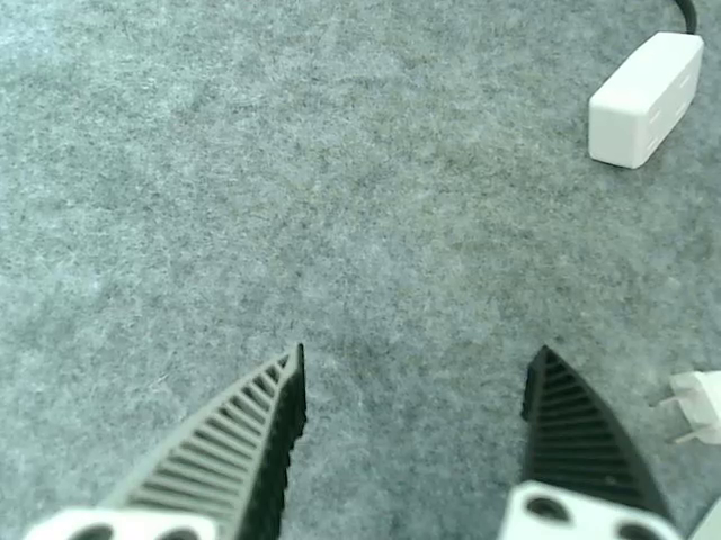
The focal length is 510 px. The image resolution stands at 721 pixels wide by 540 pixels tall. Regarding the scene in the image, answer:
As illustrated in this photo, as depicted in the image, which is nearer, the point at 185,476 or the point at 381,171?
the point at 185,476

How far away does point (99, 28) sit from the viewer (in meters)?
0.184

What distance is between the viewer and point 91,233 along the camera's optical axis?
0.541ft

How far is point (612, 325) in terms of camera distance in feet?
0.573

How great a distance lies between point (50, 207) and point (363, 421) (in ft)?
0.397

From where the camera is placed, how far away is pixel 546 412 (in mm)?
100

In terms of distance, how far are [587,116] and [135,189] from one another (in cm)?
16.6

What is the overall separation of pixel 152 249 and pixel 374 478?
100 millimetres

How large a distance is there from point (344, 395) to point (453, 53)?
0.133m

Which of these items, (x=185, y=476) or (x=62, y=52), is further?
(x=62, y=52)

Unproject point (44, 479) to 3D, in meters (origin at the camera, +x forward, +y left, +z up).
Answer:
(0.145, 0.086, -0.061)

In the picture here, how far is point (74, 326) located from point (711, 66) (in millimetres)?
255

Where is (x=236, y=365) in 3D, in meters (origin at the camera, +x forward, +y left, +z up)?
(0.159, 0.035, -0.031)

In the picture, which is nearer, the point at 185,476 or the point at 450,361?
the point at 185,476

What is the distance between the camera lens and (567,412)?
9.9 cm

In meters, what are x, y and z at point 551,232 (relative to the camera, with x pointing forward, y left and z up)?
(0.181, -0.071, 0.011)

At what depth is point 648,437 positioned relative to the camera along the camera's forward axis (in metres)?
0.167

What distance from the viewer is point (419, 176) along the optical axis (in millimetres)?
181

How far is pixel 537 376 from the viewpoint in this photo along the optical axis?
0.111 meters

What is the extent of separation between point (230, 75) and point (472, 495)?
162 mm

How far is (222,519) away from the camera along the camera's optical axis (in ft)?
0.243
